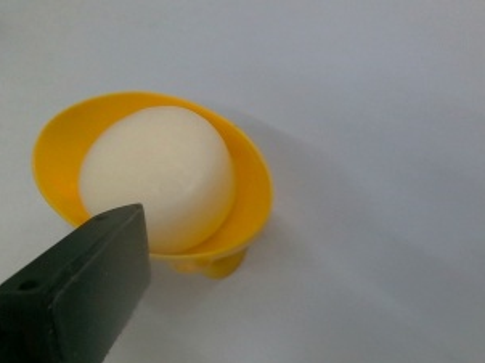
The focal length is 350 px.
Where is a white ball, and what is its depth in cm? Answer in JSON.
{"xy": [156, 164], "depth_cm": 14.1}
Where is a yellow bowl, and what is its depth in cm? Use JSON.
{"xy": [74, 129], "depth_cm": 18.1}
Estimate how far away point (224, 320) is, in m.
0.174
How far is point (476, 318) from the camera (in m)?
0.161
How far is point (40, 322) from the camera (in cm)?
5.6
